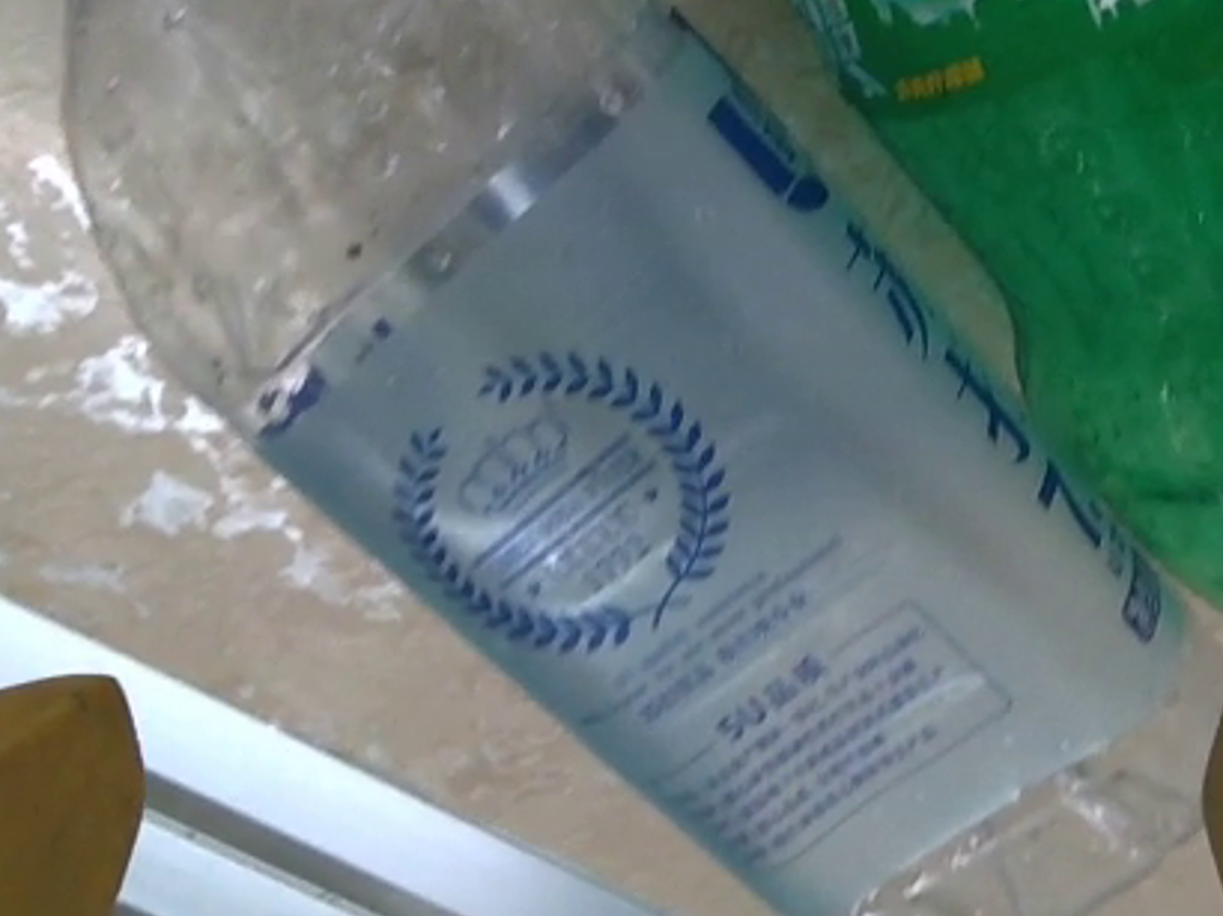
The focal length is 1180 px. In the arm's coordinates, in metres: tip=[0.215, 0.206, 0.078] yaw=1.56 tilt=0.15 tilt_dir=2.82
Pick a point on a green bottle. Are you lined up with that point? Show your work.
Green bottle: at (1149, 52)
Spot straight below the gripper: (666, 639)
Gap right in the image ~ 0.036 m
Gap up in the image ~ 0.052 m
Image right, in the arm's axes = (cos(yaw), sin(yaw)) = (cos(1.56), sin(1.56)) = (0.011, 1.000)
Image up, in the arm's axes = (-sin(yaw), cos(yaw)) = (-1.000, 0.011)
Move = gap right * image right + gap up * image up = 0.036 * (0.011, 1.000) + 0.052 * (-1.000, 0.011) = (-0.052, 0.037) m
Target = tip + move = (0.215, 0.206) + (-0.052, 0.037) = (0.163, 0.243) m
Distance to move = sqrt((-0.052)**2 + 0.037**2) = 0.064 m
Lined up (within 0.02 m)? 0.064 >= 0.02, so no
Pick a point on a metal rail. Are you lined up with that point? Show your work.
Metal rail: at (317, 872)
Spot straight below the gripper: (666, 639)
Gap right in the image ~ -0.053 m
Gap up in the image ~ -0.081 m
Image right, in the arm's axes = (cos(yaw), sin(yaw)) = (cos(1.56), sin(1.56)) = (0.011, 1.000)
Image up, in the arm's axes = (-sin(yaw), cos(yaw)) = (-1.000, 0.011)
Move = gap right * image right + gap up * image up = -0.053 * (0.011, 1.000) + (-0.081) * (-1.000, 0.011) = (0.080, -0.054) m
Target = tip + move = (0.215, 0.206) + (0.080, -0.054) = (0.295, 0.152) m
Distance to move = sqrt(0.080**2 + (-0.054)**2) = 0.097 m
Lined up (within 0.02 m)? 0.097 >= 0.02, so no
